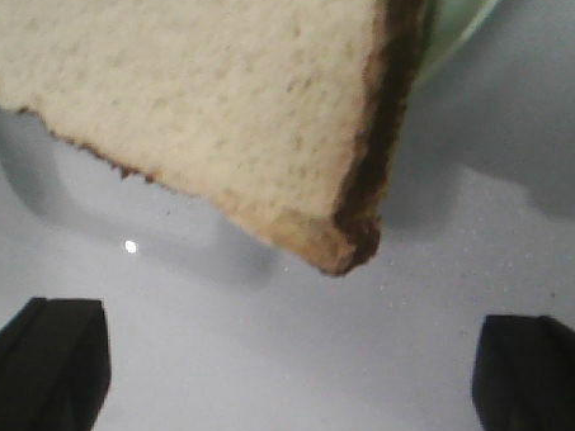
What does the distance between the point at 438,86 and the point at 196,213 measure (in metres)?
0.107

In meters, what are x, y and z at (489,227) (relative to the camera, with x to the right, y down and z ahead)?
(0.050, 0.003, 0.153)

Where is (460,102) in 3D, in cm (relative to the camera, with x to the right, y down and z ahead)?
(4.0, -2.6, 14.4)

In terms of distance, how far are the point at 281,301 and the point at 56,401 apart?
0.133m

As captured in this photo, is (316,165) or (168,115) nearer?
(316,165)

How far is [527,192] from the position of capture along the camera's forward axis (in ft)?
0.472

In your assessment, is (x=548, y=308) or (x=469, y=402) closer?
(x=548, y=308)

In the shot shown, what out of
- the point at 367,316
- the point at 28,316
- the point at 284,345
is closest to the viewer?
the point at 28,316

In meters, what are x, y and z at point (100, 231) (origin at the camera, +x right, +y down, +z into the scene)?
(-0.080, 0.007, 0.267)

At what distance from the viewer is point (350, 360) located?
20.5cm

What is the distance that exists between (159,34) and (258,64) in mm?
30

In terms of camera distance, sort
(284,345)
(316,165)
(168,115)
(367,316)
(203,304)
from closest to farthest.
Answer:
(316,165) → (168,115) → (367,316) → (284,345) → (203,304)

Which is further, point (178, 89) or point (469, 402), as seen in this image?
point (469, 402)

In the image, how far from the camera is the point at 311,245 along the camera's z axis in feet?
0.432

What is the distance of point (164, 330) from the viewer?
0.882 ft

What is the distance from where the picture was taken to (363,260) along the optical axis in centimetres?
13.1

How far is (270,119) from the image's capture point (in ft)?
0.430

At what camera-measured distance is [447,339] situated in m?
0.176

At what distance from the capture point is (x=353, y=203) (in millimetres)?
127

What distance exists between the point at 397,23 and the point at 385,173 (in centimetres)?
2.9

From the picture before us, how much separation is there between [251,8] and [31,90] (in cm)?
7.9

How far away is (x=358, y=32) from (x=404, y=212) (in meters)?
0.063

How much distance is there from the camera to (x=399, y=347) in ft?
0.620
